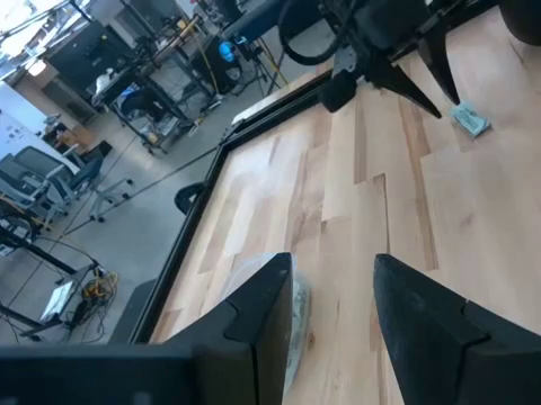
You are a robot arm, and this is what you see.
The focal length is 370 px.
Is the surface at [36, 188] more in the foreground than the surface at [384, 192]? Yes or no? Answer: No
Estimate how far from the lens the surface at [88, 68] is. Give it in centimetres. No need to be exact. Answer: About 399 cm
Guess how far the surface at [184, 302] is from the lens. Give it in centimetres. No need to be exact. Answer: About 54 cm
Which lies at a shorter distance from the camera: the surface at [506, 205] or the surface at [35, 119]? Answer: The surface at [506, 205]
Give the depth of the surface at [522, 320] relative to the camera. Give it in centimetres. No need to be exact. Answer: About 24 cm
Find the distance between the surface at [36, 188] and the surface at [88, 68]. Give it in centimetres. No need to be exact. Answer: About 153 cm
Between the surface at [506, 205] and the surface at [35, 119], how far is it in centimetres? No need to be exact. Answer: About 572 cm
